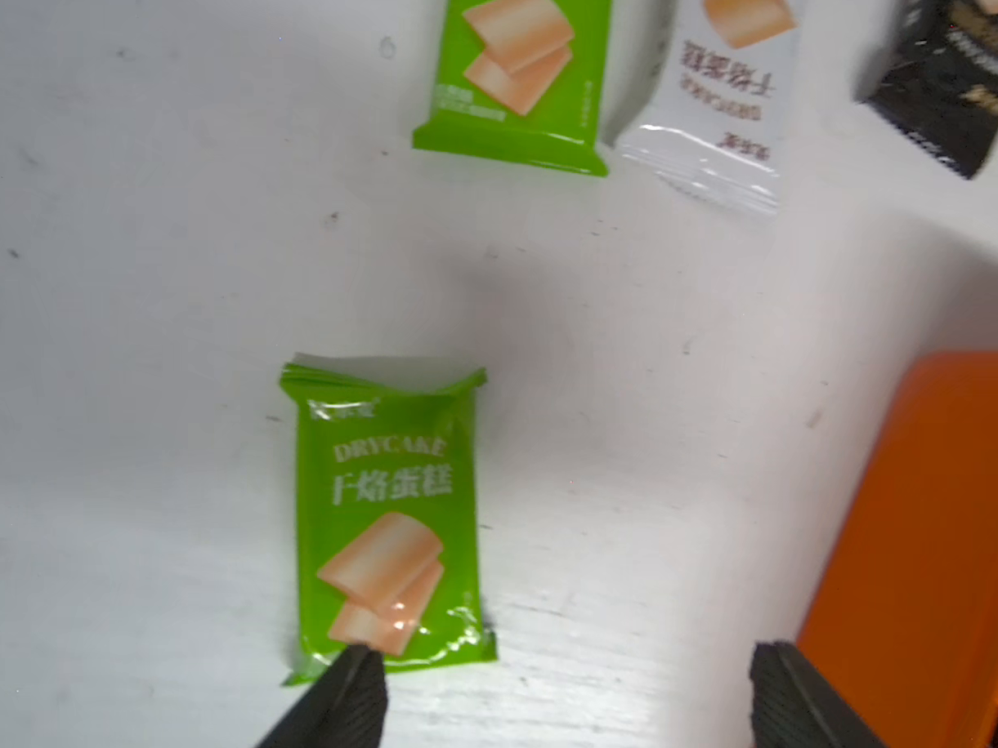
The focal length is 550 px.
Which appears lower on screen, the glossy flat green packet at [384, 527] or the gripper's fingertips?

In the image, the gripper's fingertips appear lower than the glossy flat green packet at [384, 527].

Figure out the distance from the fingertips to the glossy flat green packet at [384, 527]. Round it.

Around 0.06 meters, I'd say.

